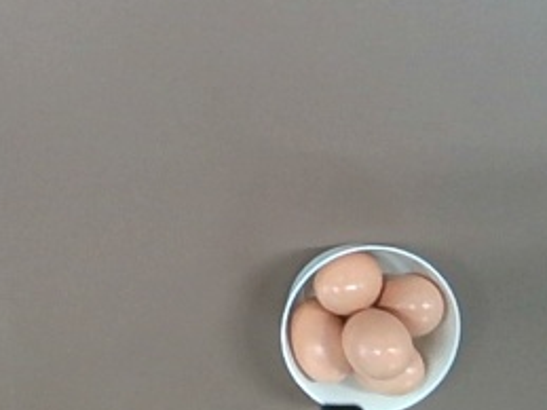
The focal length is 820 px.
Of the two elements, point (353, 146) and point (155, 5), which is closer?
point (155, 5)

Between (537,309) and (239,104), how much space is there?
0.853 ft

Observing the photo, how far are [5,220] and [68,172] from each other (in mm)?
57

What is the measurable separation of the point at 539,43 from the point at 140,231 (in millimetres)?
302

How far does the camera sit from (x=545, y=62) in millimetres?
586

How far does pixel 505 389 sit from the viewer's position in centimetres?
63.8

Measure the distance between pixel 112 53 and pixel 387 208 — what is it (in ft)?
0.720

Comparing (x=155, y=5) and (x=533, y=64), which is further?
(x=533, y=64)

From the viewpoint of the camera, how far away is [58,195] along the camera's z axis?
0.559 meters

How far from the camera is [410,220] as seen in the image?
59.9 cm

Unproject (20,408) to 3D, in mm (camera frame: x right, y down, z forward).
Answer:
(-185, 149, 592)

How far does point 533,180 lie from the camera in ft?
1.984

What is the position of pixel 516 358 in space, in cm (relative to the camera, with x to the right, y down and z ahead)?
(17.1, 10.8, 63.4)

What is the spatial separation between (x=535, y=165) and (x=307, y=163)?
15.9cm

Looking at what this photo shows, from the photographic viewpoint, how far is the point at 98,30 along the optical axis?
1.761 ft

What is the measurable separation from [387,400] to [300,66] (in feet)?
0.760

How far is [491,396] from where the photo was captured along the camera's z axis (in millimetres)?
638

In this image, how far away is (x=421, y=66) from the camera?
0.575 meters

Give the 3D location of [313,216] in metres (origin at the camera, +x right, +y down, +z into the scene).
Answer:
(0.026, 0.007, 0.589)

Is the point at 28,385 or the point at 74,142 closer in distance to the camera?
the point at 74,142

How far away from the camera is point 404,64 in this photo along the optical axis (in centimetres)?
57.2
